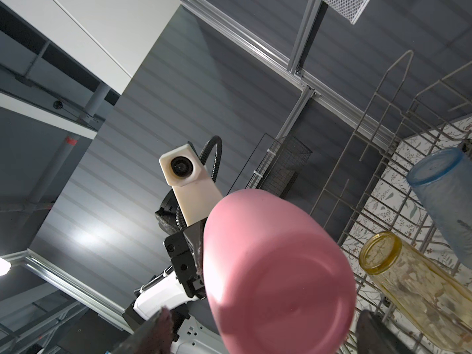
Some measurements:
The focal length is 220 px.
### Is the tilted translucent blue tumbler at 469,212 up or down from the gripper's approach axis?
It's down in the gripper's frame.

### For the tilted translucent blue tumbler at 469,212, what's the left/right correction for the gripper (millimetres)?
Close to 248 mm to the right.

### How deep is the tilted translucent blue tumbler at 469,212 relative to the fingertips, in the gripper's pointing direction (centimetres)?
16 cm more.

